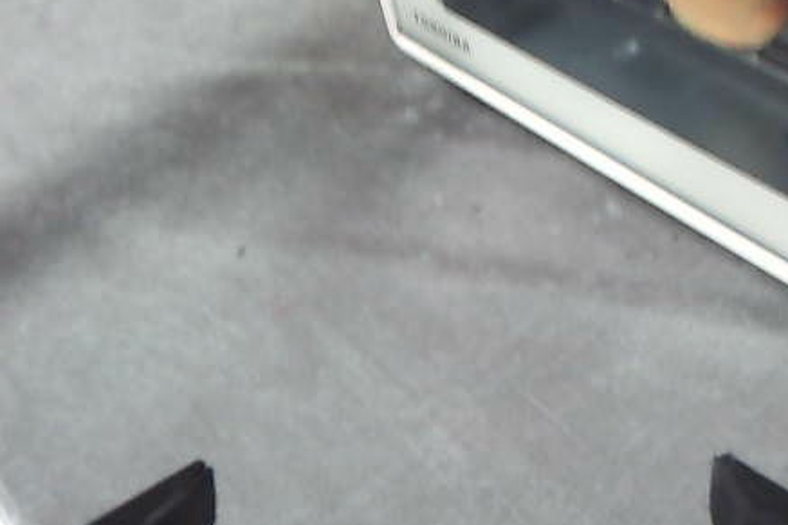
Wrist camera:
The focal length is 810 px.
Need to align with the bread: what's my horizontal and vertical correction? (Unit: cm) right 9.7; up 6.0
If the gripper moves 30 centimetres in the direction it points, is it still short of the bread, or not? no
